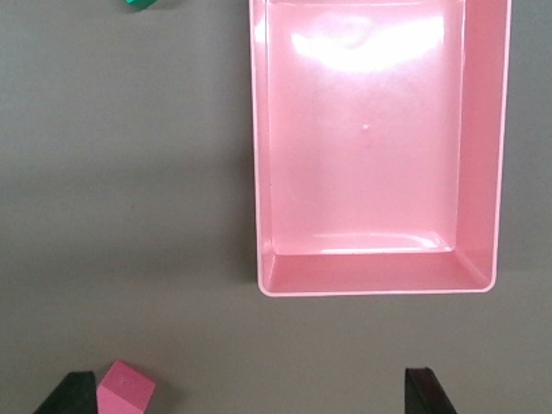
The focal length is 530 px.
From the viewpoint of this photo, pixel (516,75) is 57.0 cm away.
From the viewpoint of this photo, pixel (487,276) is 53.4 cm away.
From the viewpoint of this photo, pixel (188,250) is 63.4 cm away.
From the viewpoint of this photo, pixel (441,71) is 57.2 cm away.
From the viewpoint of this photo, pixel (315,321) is 65.2 cm away.
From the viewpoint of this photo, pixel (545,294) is 63.3 cm away.
